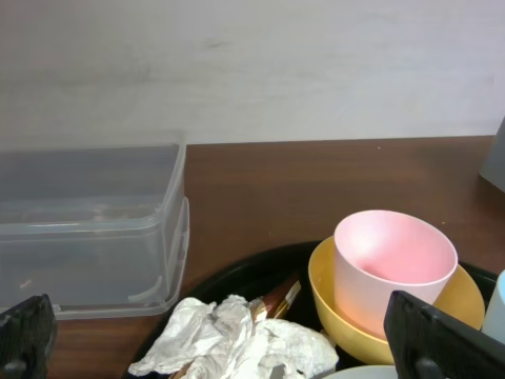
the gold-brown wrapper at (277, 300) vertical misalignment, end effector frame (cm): 12 down
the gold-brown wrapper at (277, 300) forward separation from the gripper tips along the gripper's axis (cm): 13
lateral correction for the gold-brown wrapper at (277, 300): right
